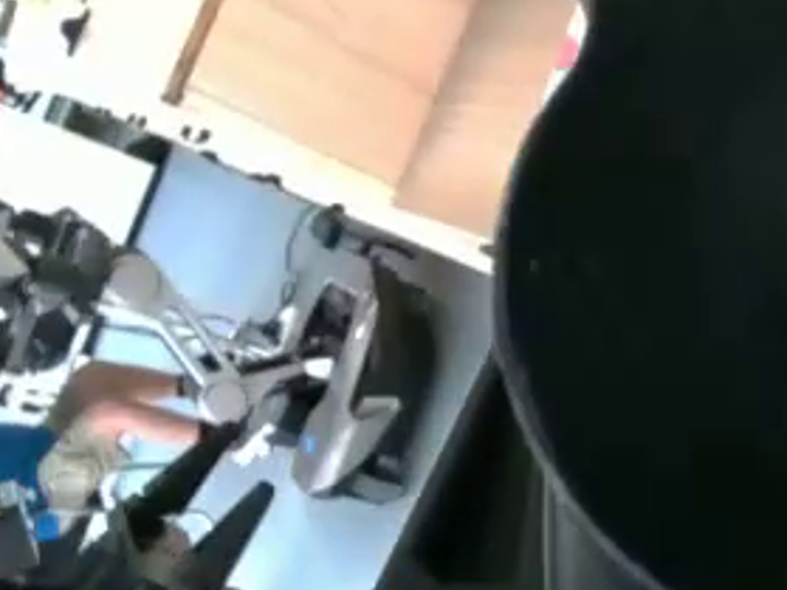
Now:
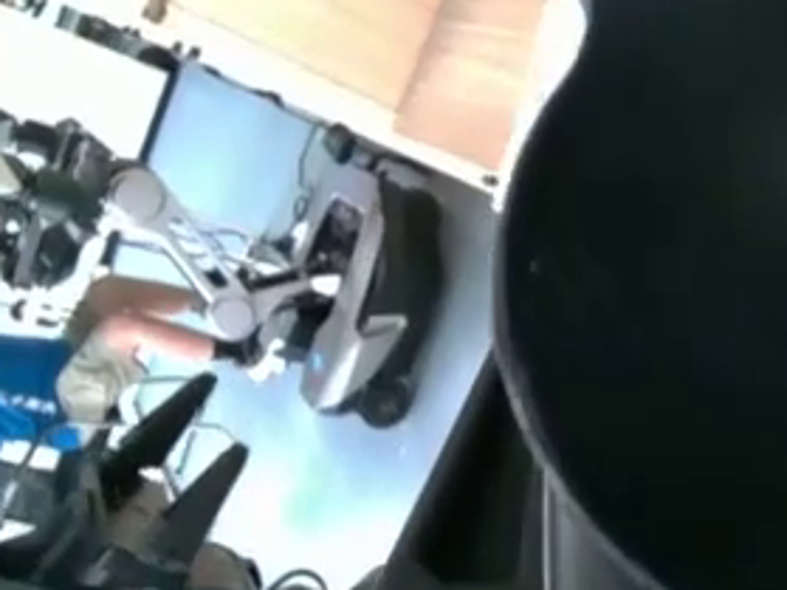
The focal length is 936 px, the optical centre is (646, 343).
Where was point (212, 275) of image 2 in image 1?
[205, 358]
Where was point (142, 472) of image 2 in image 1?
[164, 518]
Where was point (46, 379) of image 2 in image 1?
[28, 467]
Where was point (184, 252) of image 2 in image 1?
[177, 335]
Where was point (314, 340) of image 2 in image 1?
[306, 424]
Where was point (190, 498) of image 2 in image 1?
[216, 536]
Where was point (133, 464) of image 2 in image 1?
[158, 509]
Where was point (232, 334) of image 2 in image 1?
[223, 417]
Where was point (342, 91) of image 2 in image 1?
[345, 169]
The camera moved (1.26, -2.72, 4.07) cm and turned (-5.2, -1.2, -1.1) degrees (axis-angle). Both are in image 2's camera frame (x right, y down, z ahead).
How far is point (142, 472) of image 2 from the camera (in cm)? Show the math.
Match in image 1: (164, 518)
Lens distortion: small
Corrected for the turn = (164, 518) rotated by (5.2, 1.2, 1.1) degrees = (192, 421)
Parallax in y = 421 - 472 = -51 px
Pixels from centre = 421 - 343 = 78 px
Depth = (focal length · move down - pixels from centre · move ahead) / parallax = (936 · (-2.72) - 78 · 4.07) / (-51) = (-2545.92 - 317.46) / (-51) = -2863.38 / (-51) = 56.1 cm
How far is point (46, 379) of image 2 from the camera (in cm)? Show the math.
Match in image 1: (28, 467)
Lens distortion: small
Corrected for the turn = (28, 467) rotated by (5.2, 1.2, 1.1) degrees = (59, 369)
Parallax in x = 59 - 46 = 13 px
Pixels from centre = 59 - 646 = -587 px
Depth = (focal length · move right - pixels from centre · move ahead) / parallax = (936 · 1.26 - (-587) · 4.07) / 13 = (1179.36 - (-2389.09)) / 13 = 3568.45 / 13 = 274.5 cm
